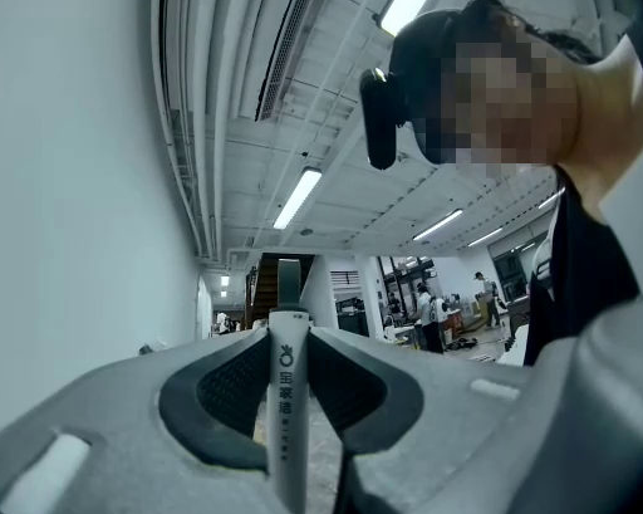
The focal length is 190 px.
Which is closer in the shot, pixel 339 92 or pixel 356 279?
pixel 339 92

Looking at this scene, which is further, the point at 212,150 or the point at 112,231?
the point at 212,150

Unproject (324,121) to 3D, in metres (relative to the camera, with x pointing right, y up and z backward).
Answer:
(0.067, 1.262, -1.533)

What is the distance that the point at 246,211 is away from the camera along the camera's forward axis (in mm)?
2705

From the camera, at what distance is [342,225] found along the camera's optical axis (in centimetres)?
371.9

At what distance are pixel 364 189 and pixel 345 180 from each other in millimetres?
402

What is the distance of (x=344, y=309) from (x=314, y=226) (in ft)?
6.86

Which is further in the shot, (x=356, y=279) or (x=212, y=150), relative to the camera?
(x=356, y=279)

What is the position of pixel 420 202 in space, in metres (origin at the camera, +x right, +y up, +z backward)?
(1.849, 0.957, -3.330)

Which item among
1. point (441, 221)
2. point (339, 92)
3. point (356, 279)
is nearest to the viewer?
point (339, 92)

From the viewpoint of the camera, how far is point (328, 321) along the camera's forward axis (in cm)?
394.3

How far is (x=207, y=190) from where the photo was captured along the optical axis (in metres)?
1.82

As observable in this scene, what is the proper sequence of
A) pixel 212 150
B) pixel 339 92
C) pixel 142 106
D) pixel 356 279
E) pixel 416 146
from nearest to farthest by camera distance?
pixel 142 106
pixel 339 92
pixel 212 150
pixel 416 146
pixel 356 279

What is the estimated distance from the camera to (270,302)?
15.827ft

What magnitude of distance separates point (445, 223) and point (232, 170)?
12.711 ft

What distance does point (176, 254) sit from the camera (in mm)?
1957

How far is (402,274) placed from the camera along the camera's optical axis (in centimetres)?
533.6

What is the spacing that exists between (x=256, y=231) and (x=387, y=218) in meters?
2.55

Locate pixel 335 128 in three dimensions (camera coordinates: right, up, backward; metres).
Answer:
(0.181, 1.269, -1.666)

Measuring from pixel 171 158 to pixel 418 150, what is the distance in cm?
269.2

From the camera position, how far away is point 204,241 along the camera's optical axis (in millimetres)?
2860

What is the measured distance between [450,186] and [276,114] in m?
3.05

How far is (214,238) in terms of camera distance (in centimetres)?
276.0
